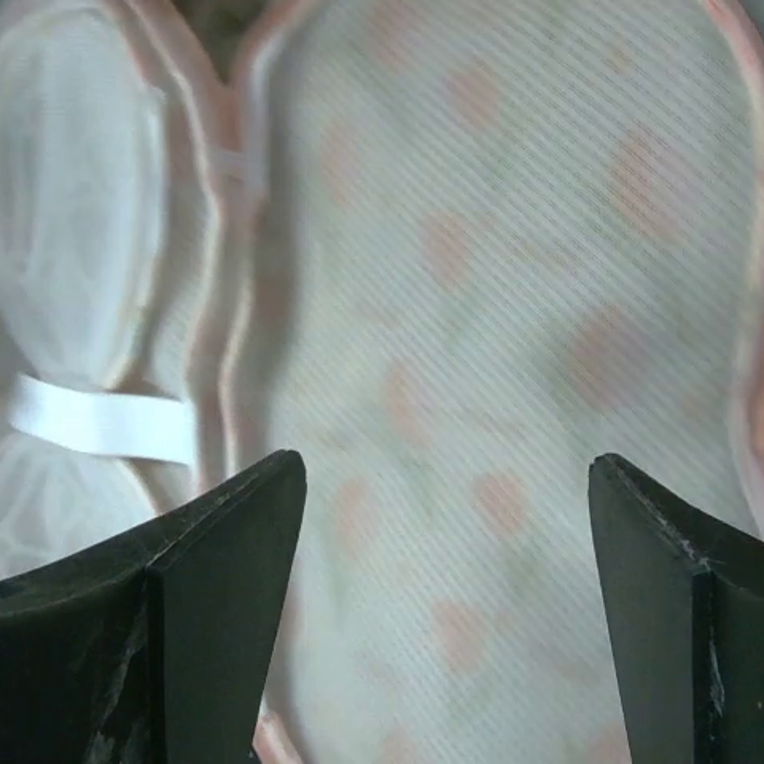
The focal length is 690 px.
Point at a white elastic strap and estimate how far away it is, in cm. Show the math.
Position in the image: (91, 422)
Opposite edges: (99, 455), (109, 394)
Span in pixels = sqrt((109 - 99)^2 + (455 - 394)^2) = 62 px
Real span ≈ 2.3 cm
Depth = focal length * real span / span in pixels = 690 * 2.3 / 62 = 25.6 cm
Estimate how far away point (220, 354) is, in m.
0.242
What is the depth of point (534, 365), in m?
0.207
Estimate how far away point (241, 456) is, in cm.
24.6
